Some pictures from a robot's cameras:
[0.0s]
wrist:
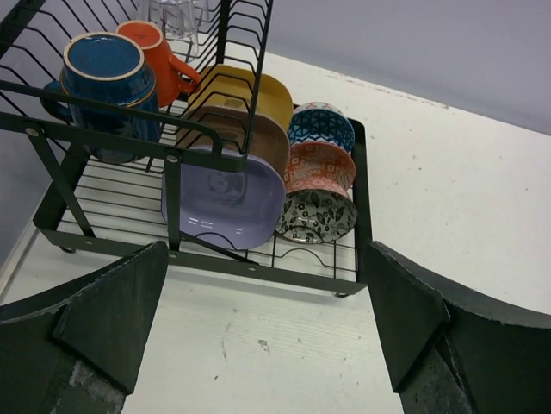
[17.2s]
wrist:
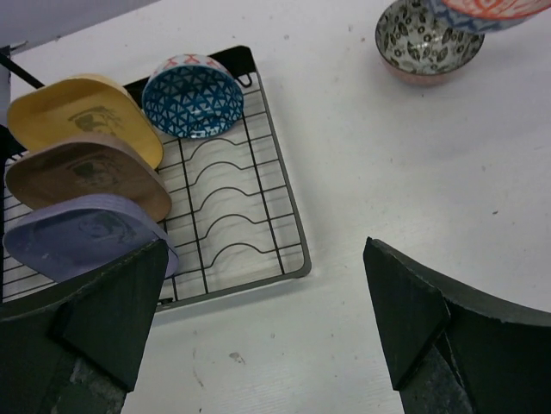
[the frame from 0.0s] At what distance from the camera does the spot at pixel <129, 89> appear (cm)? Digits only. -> 23.3
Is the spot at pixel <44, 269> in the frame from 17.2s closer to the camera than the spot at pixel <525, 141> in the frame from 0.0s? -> yes
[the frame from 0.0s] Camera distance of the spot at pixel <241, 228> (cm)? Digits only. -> 44.9
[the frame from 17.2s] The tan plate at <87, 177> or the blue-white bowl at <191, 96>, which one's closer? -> tan plate
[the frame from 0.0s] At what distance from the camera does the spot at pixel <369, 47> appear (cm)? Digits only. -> 69.0
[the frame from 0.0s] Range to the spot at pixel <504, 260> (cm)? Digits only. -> 58.1
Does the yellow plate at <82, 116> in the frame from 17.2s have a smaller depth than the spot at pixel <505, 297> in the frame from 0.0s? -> yes
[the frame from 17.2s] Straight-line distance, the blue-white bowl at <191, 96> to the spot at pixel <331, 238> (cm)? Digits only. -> 25.9
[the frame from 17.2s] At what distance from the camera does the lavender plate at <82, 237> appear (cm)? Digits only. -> 35.0
